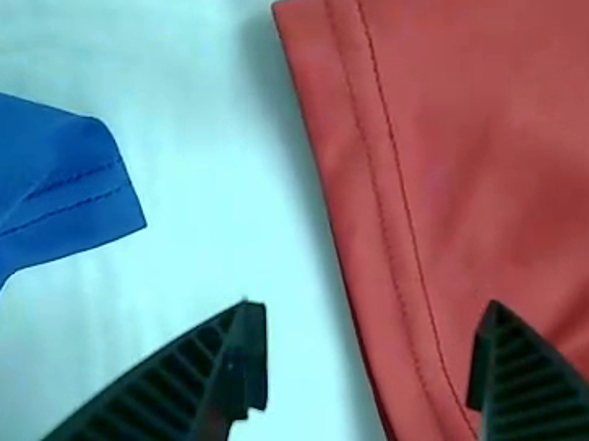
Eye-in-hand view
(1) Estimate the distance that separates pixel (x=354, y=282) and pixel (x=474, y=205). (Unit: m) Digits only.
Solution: 0.036
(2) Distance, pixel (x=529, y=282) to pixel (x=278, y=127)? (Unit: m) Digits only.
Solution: 0.078
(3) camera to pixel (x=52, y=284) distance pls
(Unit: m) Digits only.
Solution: 0.196
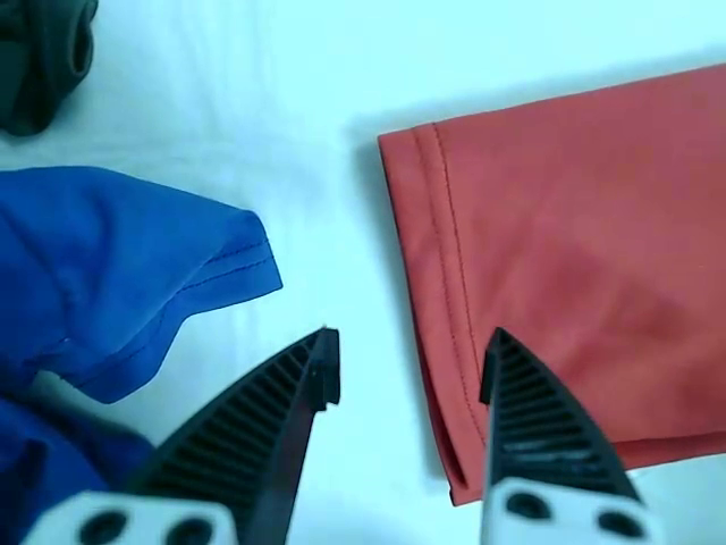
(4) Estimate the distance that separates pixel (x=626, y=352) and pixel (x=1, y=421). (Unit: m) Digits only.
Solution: 0.217
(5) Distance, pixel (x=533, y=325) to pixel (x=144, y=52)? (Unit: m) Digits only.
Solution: 0.163
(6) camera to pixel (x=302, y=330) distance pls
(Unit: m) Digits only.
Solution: 0.197
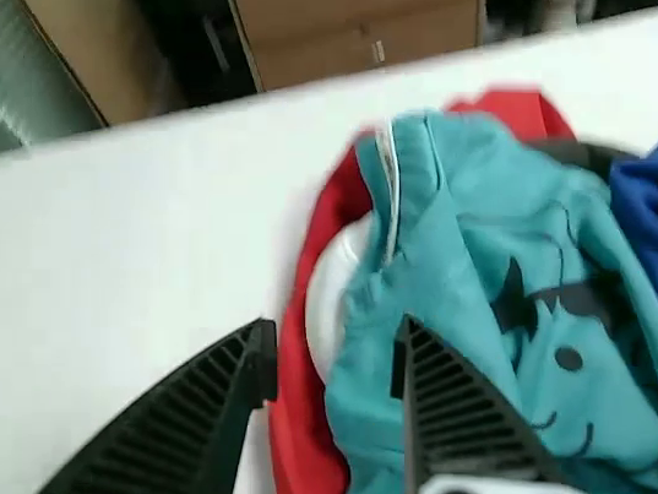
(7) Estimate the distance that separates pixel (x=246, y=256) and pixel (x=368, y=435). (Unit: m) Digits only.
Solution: 0.174
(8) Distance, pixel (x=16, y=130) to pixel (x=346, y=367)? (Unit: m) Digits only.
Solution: 0.989
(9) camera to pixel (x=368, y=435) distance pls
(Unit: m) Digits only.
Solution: 0.222
